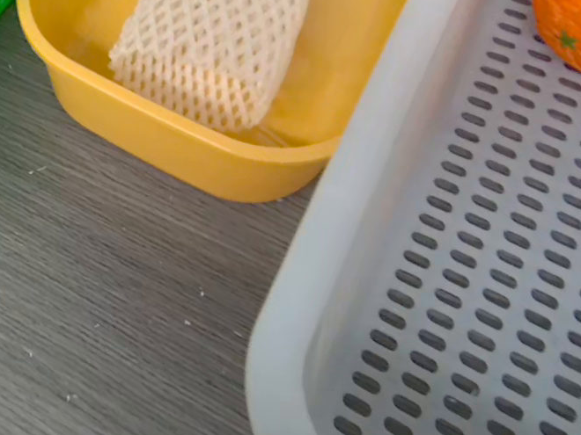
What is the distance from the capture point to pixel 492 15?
36.2 cm

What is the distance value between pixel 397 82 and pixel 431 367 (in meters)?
0.13

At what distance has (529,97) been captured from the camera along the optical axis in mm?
346

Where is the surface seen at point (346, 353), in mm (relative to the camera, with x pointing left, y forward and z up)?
(-19, 276, -53)

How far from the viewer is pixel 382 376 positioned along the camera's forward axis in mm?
276

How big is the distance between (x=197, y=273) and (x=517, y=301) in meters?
0.13

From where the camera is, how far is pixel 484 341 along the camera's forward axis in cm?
29.8

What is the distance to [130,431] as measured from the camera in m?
0.24

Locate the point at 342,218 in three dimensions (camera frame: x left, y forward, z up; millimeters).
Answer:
(-12, 183, 0)

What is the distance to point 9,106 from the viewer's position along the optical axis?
28.3cm

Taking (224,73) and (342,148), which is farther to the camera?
(224,73)

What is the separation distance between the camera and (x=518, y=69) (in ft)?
1.16

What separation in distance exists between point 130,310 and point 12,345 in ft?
0.18

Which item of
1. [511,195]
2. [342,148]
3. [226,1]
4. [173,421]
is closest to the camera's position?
[342,148]

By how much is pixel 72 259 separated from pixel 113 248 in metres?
0.02

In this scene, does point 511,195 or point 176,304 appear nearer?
point 176,304

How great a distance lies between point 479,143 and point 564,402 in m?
0.11

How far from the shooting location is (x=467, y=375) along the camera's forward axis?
0.939 ft

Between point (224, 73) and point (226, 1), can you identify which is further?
point (226, 1)

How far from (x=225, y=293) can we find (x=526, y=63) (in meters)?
0.19

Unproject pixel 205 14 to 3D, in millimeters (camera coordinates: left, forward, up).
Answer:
(38, 274, 87)

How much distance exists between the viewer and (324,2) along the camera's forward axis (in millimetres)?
348

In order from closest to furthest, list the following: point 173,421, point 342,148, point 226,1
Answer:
point 342,148 → point 173,421 → point 226,1
